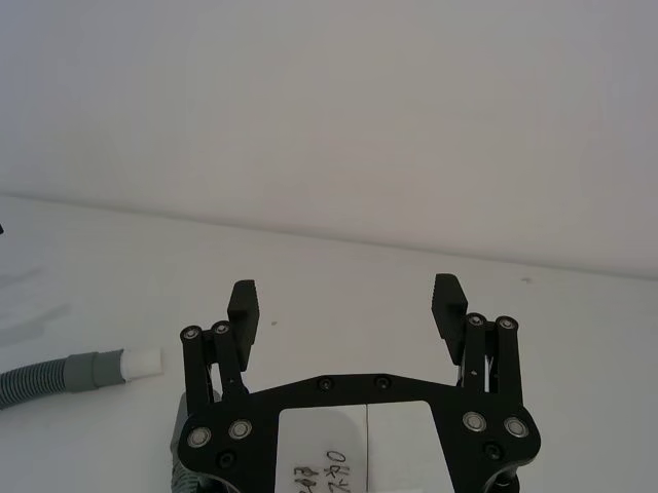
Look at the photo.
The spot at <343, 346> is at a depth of 36 cm.
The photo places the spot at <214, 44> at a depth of 44 cm.
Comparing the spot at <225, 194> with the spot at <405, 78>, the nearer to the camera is the spot at <405, 78>.
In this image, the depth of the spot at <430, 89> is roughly 41 cm.
